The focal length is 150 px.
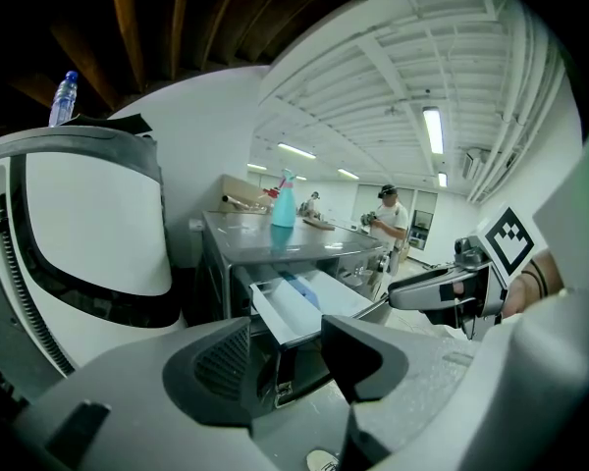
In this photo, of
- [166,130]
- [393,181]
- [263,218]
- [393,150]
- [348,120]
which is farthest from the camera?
[393,181]

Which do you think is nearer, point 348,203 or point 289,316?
point 289,316

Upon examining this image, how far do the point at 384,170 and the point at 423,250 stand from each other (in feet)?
10.414

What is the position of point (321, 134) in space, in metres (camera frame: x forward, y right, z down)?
(3.046, 0.640, -2.328)

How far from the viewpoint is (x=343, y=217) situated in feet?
17.584

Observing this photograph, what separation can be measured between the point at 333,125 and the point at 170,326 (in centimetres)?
355.2

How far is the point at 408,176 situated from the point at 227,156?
197.88 inches

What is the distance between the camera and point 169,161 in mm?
997

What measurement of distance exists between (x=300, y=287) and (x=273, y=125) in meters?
3.726

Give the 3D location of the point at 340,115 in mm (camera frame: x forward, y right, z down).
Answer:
(2182, 828, -2140)

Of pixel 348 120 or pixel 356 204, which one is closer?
pixel 348 120

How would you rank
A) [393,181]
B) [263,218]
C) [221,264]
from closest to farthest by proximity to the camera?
1. [221,264]
2. [263,218]
3. [393,181]

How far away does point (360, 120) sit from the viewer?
2.169 m

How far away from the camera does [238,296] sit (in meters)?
0.198

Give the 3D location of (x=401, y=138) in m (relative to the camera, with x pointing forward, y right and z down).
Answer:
(2.287, 2.102, -1.906)

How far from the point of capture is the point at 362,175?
15.835ft

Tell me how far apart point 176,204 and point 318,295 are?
1514 mm

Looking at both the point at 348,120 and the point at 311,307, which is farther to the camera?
the point at 348,120

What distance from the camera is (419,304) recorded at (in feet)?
0.408

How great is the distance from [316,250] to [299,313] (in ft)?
0.408

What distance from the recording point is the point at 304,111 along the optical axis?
89.15 inches

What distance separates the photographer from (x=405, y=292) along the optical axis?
0.137 metres

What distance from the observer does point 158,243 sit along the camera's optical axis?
0.938ft
